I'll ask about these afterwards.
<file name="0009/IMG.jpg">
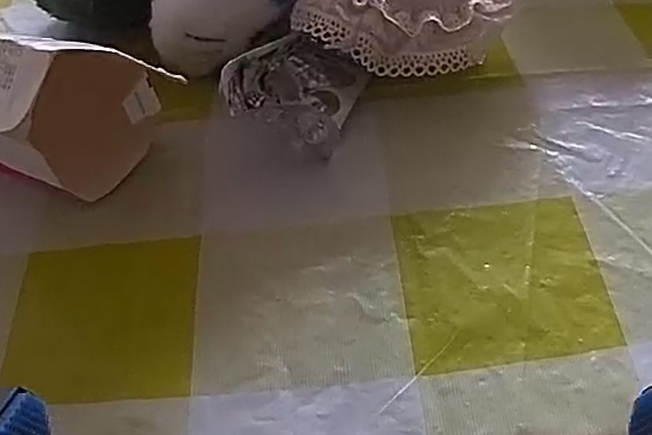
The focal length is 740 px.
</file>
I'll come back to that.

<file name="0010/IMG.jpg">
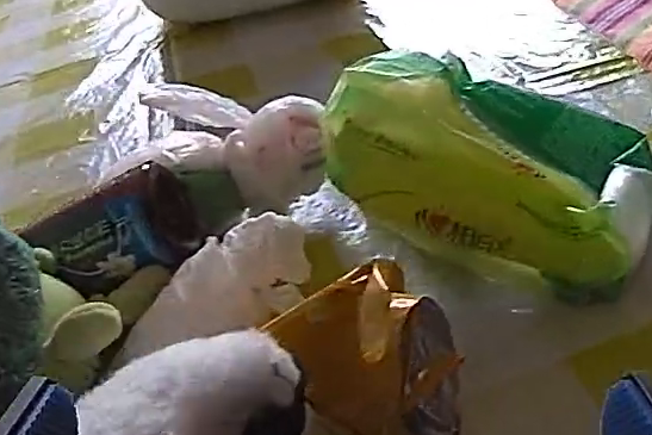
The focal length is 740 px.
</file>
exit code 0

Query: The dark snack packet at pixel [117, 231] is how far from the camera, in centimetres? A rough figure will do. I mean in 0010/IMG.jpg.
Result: Around 28 centimeters.
